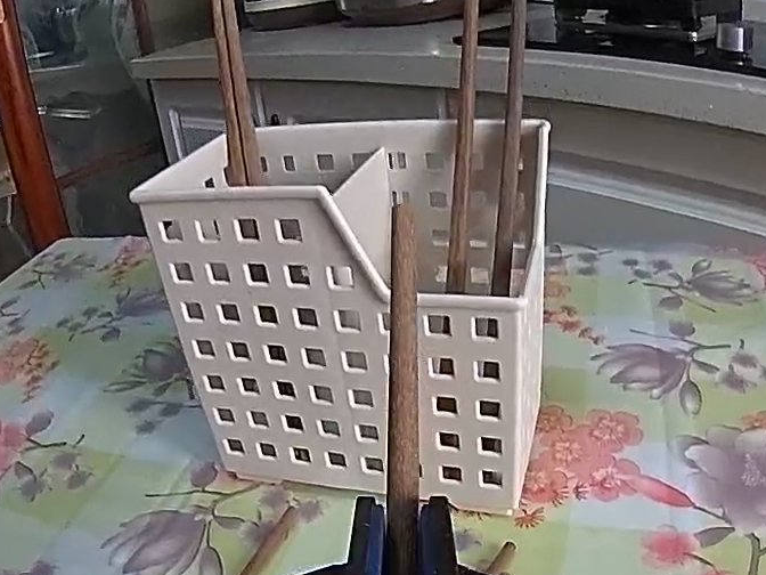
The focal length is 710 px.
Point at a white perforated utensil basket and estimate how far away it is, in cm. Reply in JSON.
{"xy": [279, 268], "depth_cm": 25.2}
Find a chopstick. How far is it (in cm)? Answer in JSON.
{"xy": [463, 180], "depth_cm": 28.0}
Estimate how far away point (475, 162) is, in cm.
28.8
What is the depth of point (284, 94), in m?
1.022
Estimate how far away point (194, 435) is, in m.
0.364
